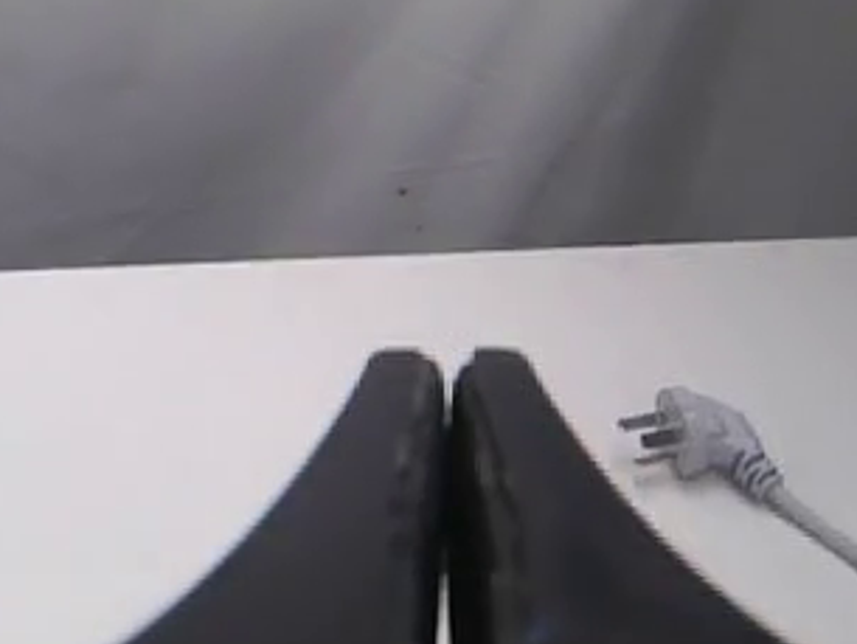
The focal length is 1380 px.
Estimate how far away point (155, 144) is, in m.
0.992
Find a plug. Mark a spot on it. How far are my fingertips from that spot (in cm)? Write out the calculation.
Where the fingertips would meet: at (445, 522), depth ≈ 12.0 cm
Plug: at (695, 431), depth ≈ 56.0 cm
Ahead = object depth − fingertip depth = 56.0 − 12.0 = 44.0 cm
Right of the fingertips ≈ 10.7 cm
Down from the fingertips ≈ 8.7 cm
Straight-line distance = √(ahead² + right² + down²) = √(44.0² + 10.7² + 8.7²) = 46.1 cm
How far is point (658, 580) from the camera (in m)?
0.079
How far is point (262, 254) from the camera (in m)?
1.045
